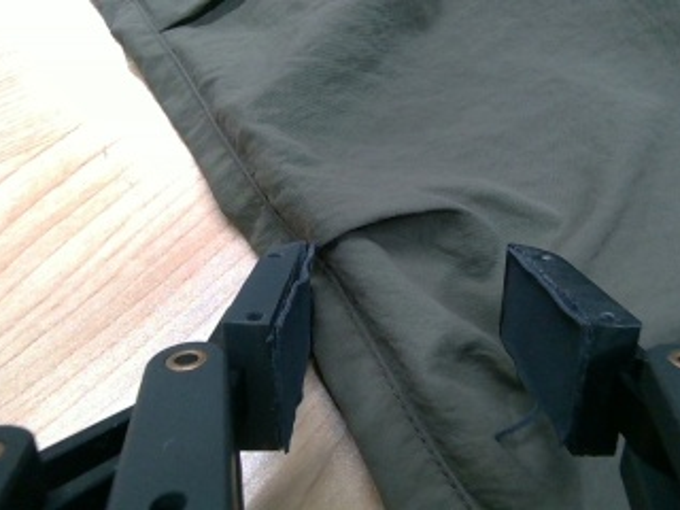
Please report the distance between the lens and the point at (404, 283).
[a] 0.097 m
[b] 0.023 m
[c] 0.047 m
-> [a] 0.097 m
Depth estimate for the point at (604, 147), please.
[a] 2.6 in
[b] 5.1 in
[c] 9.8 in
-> [b] 5.1 in
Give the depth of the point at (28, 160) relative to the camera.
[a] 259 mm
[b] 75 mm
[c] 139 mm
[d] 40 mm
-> [c] 139 mm
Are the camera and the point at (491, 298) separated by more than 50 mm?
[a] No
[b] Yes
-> [b] Yes
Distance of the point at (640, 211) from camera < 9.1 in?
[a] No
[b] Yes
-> [b] Yes
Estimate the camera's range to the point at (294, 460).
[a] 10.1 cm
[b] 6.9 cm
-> [a] 10.1 cm
